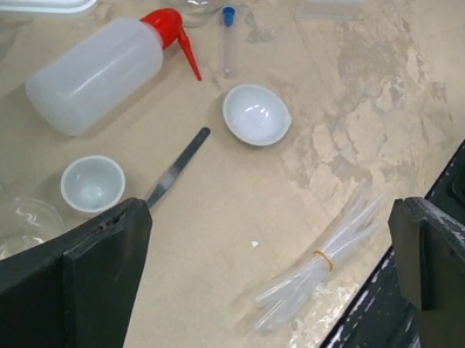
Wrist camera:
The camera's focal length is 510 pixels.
From the viewpoint of this photo, the smaller white bowl near (257, 114) is 48.2 centimeters away.
The span of the smaller white bowl near (257, 114) from edge to edge is 6.5 centimeters.
In this photo, of the red nozzle and the squeeze bottle, the one closer to the camera is the squeeze bottle.
